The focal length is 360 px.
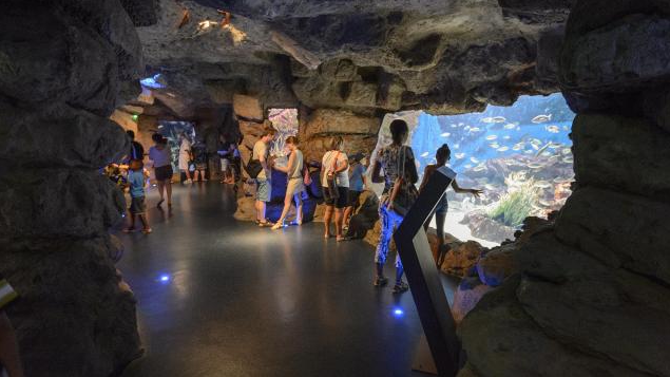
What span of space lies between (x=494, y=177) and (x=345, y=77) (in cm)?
3285

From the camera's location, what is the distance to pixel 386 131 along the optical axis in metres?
22.1

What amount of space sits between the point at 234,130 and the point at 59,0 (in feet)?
54.5

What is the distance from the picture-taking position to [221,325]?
376 centimetres

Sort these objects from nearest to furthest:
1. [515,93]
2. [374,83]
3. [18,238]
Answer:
[18,238] < [515,93] < [374,83]

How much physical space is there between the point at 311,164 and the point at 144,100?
769cm

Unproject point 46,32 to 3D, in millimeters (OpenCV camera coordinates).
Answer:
(-1912, -1037, 2394)

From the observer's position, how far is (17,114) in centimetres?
241

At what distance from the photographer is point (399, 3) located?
4.29m

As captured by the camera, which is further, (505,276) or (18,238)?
(505,276)

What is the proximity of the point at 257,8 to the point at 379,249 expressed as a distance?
3191 mm

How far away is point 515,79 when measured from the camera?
7.06 m

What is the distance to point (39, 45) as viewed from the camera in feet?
7.66

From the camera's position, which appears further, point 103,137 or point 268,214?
point 268,214

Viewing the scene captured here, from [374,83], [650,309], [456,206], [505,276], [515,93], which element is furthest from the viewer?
[456,206]

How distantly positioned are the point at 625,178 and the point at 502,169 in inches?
1495

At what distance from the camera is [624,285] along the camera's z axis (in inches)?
55.2

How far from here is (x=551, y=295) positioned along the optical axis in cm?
154

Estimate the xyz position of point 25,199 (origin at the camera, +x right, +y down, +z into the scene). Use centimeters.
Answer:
(-209, 7, 244)

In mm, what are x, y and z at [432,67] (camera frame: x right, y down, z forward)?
(1842, -2301, 6826)

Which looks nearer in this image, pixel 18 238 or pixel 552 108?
pixel 18 238

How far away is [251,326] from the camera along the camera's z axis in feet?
12.2

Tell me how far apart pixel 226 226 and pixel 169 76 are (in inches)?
212
